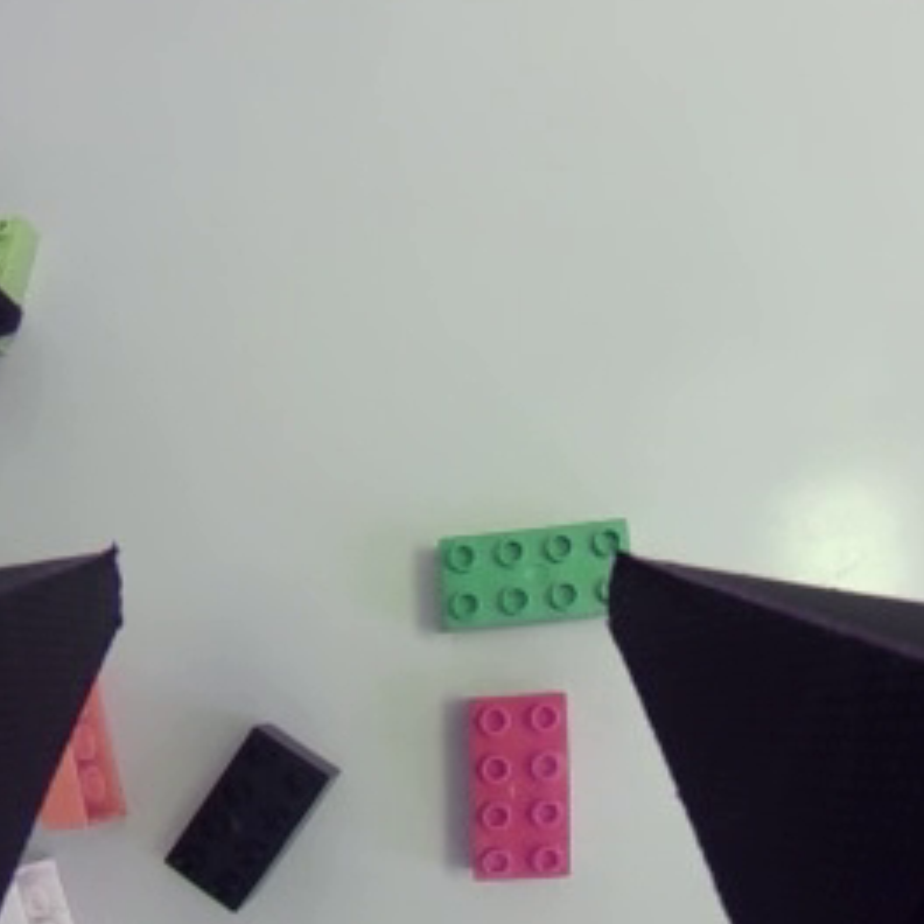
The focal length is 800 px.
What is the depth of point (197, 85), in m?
0.380
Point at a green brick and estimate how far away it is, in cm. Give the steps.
Position in the image: (519, 579)
Edges: (530, 528), (540, 622)
Size in the image = √((540 − 530)² + (622 − 528)²) = 95 px
Real size ≈ 3.1 cm
Depth = focal length × real size / size in the image = 800 × 3.1 / 95 = 26.1 cm
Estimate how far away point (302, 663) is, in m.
0.269
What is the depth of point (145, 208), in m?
0.356
